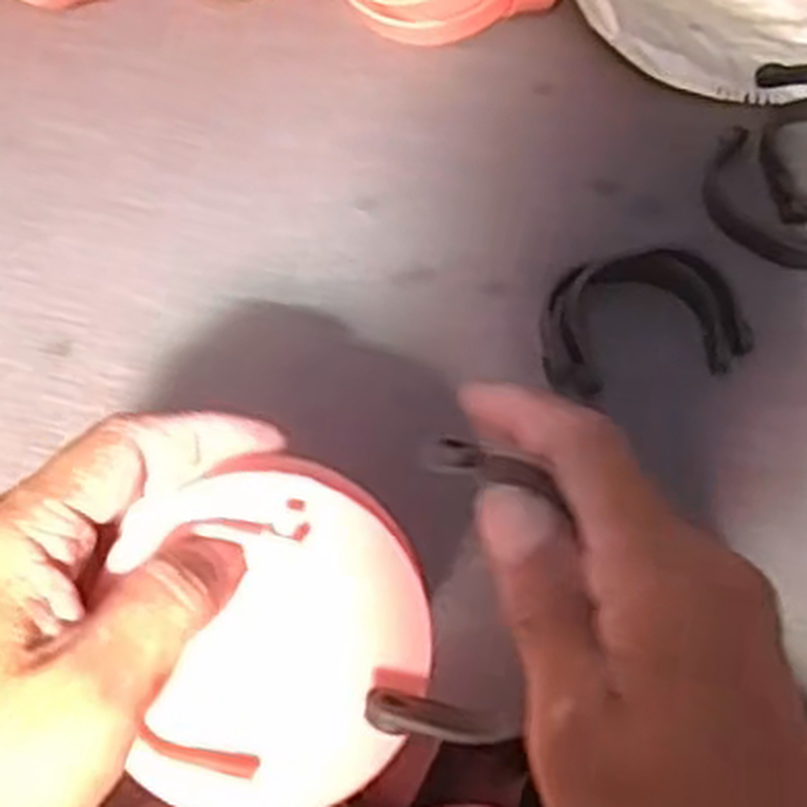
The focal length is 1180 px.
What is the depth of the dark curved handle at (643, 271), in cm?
47.5
